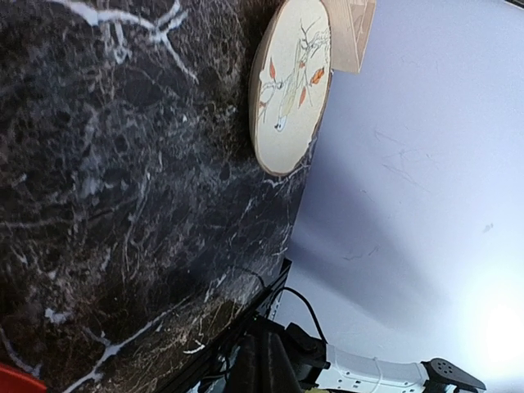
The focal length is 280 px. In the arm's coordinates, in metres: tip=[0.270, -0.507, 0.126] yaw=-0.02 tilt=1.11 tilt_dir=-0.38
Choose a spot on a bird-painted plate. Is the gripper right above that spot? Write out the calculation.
Bird-painted plate: at (291, 65)
Where the gripper would land: (82, 236)
Offset right in the picture: about 0.245 m
Offset up in the picture: about 0.022 m
Picture right, in the arm's axes = (cos(yaw), sin(yaw)) = (cos(-0.02), sin(-0.02)) = (1.000, -0.020)
Picture up, in the arm's axes = (-sin(yaw), cos(yaw)) = (0.020, 1.000)
Move = offset right * picture right + offset up * picture up = 0.245 * (1.000, -0.020) + 0.022 * (0.020, 1.000) = (0.245, 0.017) m
Goal = tip + move = (0.270, -0.507) + (0.245, 0.017) = (0.515, -0.490) m
Length of the move = sqrt(0.245^2 + 0.017^2) = 0.246 m
Lined up (within 0.02 m)? 0.246 >= 0.02, so no
